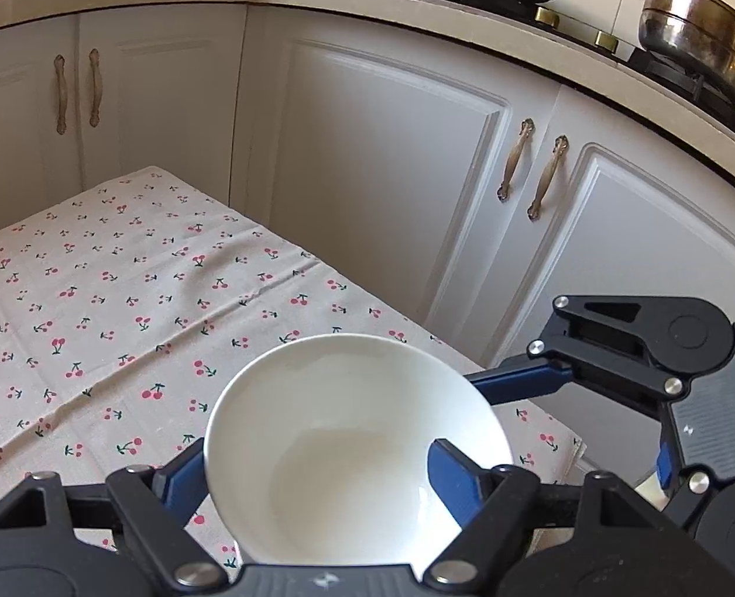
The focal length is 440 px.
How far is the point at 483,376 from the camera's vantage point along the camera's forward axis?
17.6 cm

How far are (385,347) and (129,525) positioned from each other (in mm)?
133

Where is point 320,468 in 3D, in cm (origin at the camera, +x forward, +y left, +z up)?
(16.5, 1.8, -6.8)

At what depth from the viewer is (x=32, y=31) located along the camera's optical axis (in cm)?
42.1

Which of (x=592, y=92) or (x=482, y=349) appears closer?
(x=592, y=92)

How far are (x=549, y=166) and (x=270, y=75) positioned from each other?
58.3 cm

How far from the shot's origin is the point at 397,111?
0.709 metres

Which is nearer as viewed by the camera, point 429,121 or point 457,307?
point 429,121

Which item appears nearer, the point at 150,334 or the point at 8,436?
the point at 8,436

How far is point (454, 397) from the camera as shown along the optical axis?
0.576 ft

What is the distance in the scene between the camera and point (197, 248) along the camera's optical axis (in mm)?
402

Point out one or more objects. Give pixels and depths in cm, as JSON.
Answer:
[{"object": "white bowl", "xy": [347, 417], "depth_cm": 18.2}, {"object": "cherry-print cloth", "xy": [67, 330], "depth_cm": 29.5}]

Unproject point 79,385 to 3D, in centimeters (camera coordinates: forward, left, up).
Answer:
(26.0, 20.6, -5.8)

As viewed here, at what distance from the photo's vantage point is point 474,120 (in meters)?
0.641

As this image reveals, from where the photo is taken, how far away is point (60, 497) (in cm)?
6.8

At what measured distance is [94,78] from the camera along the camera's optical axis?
0.559 meters

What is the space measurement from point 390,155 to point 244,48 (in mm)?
417

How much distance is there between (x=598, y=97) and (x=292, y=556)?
63.4cm
